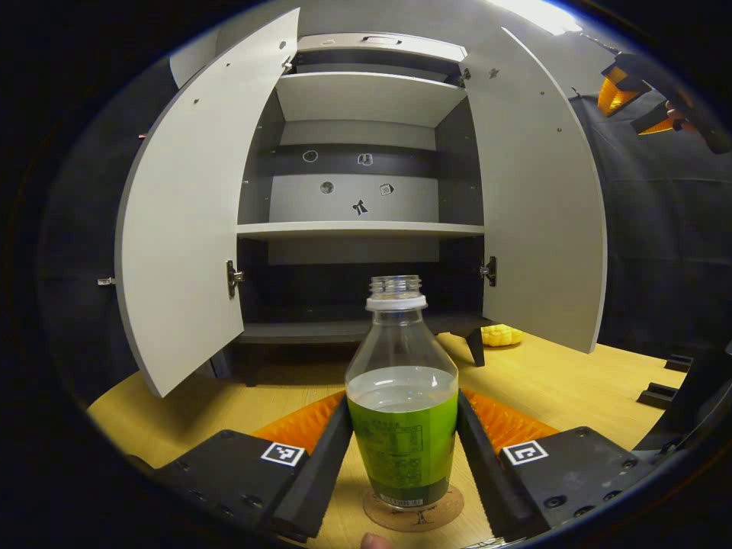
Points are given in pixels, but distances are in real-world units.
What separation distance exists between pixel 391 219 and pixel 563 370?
64.8 centimetres

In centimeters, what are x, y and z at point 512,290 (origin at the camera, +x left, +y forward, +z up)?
(-24.3, 35.3, -2.9)

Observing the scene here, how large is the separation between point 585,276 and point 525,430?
0.845 feet

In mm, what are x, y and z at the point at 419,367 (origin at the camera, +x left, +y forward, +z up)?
(-25, 107, -51)

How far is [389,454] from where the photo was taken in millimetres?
95

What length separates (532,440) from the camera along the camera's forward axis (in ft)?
0.195

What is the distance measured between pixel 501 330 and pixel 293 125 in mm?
929

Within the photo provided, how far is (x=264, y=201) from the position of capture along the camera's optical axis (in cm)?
58.9

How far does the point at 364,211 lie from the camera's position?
0.686 metres

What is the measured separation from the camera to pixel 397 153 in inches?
26.74

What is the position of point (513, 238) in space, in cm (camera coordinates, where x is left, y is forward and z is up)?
(-24.2, 34.6, 7.0)

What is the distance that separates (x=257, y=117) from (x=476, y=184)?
50.5 centimetres

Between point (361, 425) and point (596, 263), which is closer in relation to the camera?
point (361, 425)

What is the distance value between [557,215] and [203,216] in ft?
1.567

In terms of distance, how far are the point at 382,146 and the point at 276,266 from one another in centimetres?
52.0

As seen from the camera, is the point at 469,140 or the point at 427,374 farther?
the point at 469,140

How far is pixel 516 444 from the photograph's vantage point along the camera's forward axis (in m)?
0.061

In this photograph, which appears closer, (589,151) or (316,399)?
(589,151)

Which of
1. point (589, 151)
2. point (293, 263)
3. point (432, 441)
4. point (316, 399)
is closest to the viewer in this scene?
point (432, 441)

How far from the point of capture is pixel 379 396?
0.336 ft

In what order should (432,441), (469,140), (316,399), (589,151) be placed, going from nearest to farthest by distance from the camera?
(432,441) < (589,151) < (316,399) < (469,140)

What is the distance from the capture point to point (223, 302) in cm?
32.7

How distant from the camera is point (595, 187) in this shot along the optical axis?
17.6 centimetres
